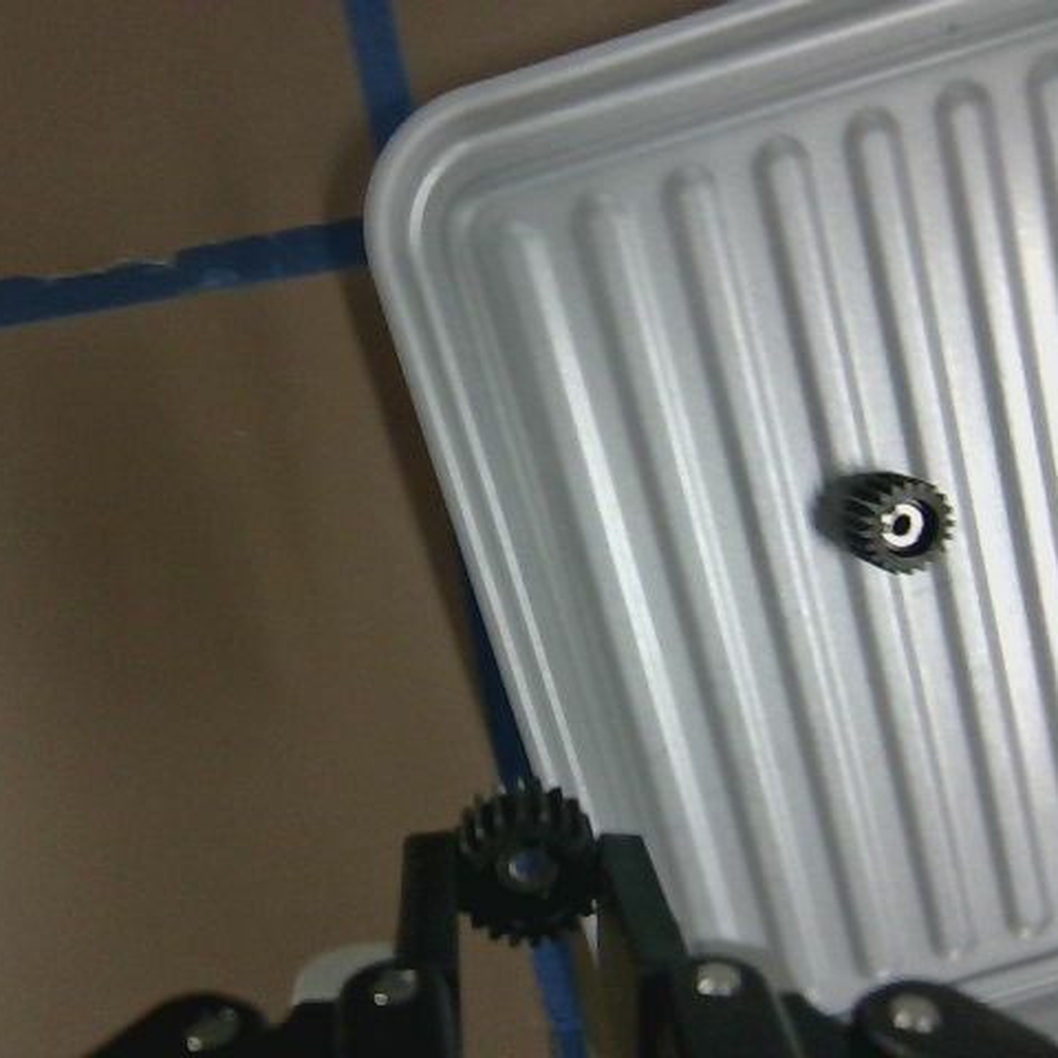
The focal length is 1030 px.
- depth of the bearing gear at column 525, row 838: 14.5 centimeters
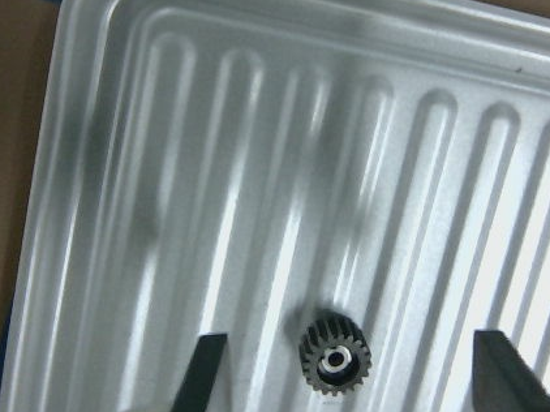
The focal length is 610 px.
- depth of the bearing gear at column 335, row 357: 18.7 centimeters
